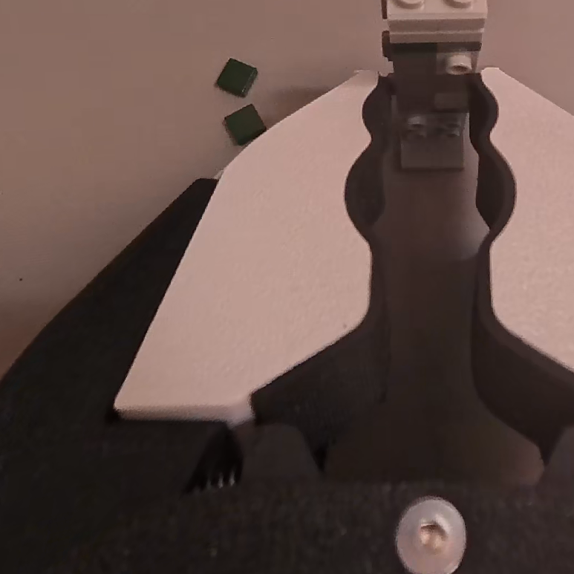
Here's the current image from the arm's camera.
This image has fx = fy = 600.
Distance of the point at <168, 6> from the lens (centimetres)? Approximately 16 centimetres
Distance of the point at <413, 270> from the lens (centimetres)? Approximately 15 centimetres
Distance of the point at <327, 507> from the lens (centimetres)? Approximately 6 centimetres
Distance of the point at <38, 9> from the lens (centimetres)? Approximately 17 centimetres
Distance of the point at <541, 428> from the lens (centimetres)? Approximately 7 centimetres
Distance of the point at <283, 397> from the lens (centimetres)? Approximately 7 centimetres
